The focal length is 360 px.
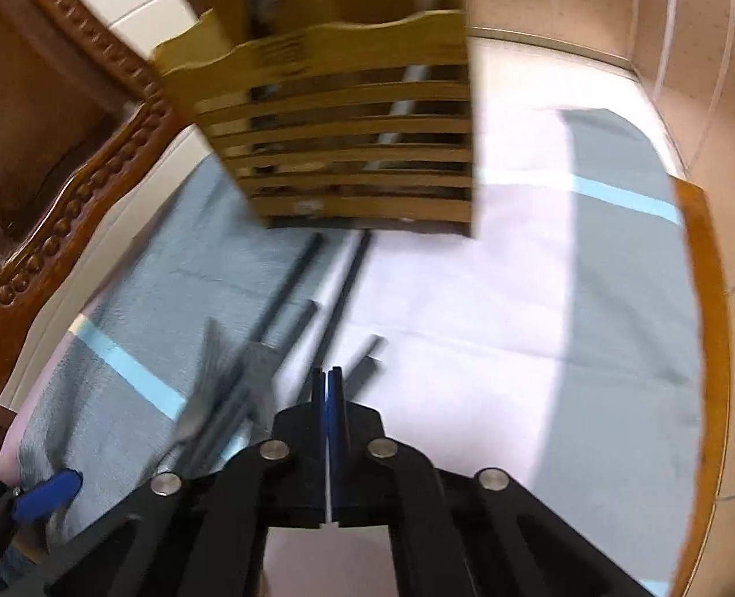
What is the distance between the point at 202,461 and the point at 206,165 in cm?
20.9

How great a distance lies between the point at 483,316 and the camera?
0.159m

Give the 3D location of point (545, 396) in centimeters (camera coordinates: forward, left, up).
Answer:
(13.3, -7.5, -4.1)

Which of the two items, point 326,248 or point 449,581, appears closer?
point 449,581

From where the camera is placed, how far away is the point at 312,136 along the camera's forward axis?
0.492 ft

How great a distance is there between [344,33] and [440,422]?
0.503 feet

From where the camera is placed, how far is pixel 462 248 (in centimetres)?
18.1

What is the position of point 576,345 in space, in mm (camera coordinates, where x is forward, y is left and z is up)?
(139, -94, -21)

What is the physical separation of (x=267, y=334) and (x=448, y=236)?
4.30 inches

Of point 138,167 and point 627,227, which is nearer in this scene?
point 627,227

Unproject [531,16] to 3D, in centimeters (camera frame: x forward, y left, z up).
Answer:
(103.7, -74.5, 117.3)

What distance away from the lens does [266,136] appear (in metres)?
0.152

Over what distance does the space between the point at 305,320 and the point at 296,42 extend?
129 mm

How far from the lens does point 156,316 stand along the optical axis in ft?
0.654

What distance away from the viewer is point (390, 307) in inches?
6.82

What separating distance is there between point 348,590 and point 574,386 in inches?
4.87

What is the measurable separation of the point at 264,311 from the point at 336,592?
0.477 feet

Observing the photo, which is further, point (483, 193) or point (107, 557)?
point (483, 193)

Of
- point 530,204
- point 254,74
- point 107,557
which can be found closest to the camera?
point 107,557

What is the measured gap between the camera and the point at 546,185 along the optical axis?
18.4cm

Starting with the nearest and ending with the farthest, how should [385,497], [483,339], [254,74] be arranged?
[385,497] → [254,74] → [483,339]

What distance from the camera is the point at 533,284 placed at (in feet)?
0.523

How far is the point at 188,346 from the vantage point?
0.607 feet
